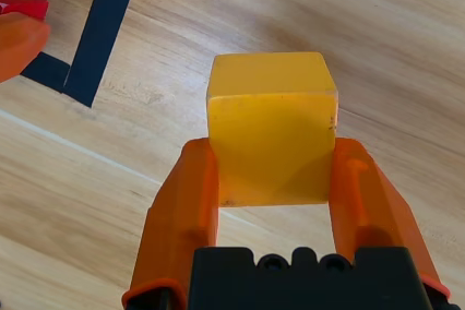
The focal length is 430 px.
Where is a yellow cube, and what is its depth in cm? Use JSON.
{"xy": [271, 102], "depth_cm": 12.6}
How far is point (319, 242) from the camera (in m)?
0.287
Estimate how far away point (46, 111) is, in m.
0.272
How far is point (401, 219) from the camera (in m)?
0.104
